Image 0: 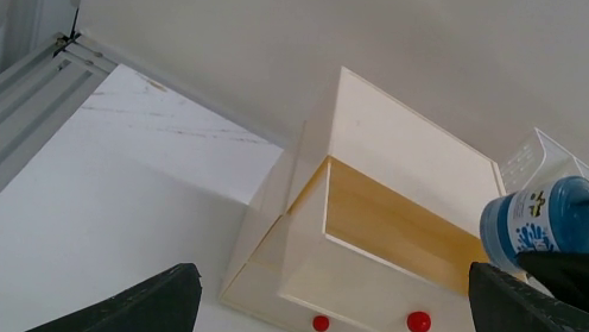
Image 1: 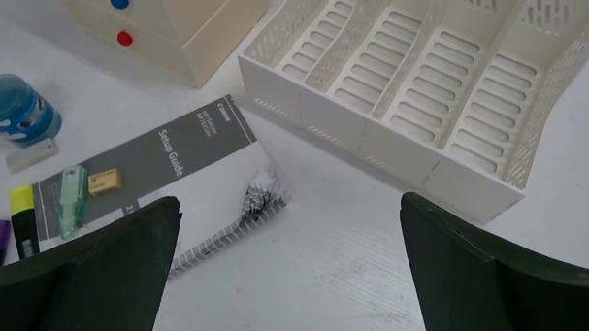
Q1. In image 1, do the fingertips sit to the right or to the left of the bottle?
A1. right

